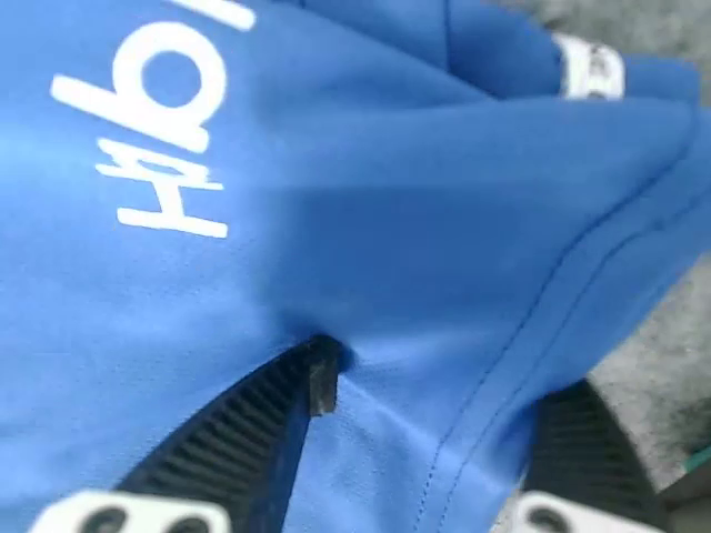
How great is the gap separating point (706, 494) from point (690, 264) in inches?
2.51

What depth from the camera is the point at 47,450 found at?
148mm

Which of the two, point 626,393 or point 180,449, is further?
point 626,393

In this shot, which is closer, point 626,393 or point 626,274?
point 626,274

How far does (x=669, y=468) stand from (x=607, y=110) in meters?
0.114

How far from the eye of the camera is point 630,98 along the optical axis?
8.6 cm

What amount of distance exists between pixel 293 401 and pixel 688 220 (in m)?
0.083

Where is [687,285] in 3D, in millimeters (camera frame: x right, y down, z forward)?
(71, 5, 107)

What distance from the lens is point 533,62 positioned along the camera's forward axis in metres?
0.086

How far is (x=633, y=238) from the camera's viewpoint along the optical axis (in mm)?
96

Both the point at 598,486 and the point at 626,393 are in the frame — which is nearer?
the point at 598,486

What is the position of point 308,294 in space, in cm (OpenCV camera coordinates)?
(-1.0, 0.7, 11.7)

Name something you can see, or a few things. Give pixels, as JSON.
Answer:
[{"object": "blue shirt", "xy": [367, 222]}]

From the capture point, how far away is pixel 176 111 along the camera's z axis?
0.098 m

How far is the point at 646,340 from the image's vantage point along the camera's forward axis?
4.60 inches

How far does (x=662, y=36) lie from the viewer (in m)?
0.080

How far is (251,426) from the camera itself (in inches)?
3.77

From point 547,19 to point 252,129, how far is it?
5.5 cm
